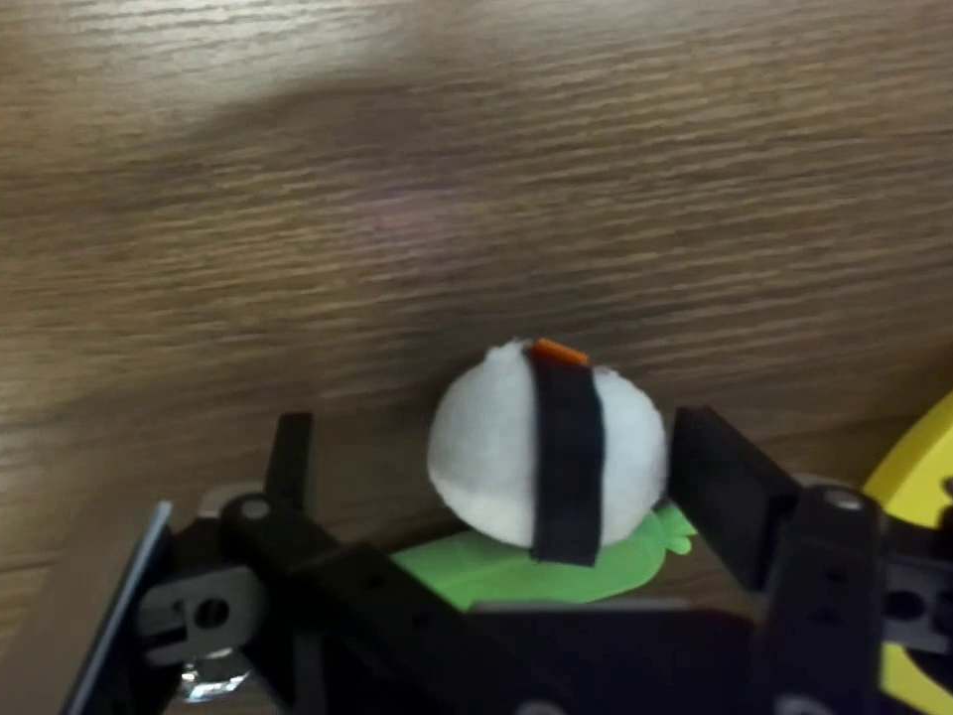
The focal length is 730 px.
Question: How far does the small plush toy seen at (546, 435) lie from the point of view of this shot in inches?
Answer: It's about 5.6 inches away.

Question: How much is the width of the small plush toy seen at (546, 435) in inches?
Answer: I'd say 1.9 inches.

